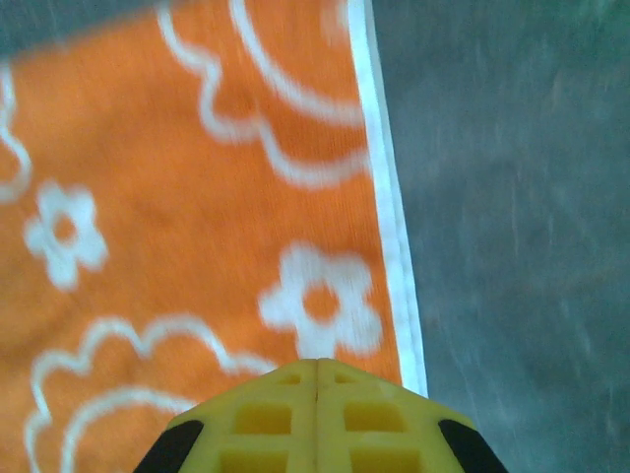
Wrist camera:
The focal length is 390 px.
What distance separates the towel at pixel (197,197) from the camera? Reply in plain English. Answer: Along the camera's viewing axis, the towel at pixel (197,197) is 0.170 metres out.
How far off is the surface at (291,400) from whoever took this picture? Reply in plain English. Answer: From where the picture was taken, the surface at (291,400) is about 0.071 metres away.
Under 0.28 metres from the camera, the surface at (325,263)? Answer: Yes
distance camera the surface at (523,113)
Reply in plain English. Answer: The surface at (523,113) has a depth from the camera of 0.139 metres.
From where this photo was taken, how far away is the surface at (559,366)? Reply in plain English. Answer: Judging by eye, the surface at (559,366) is 0.140 metres from the camera.
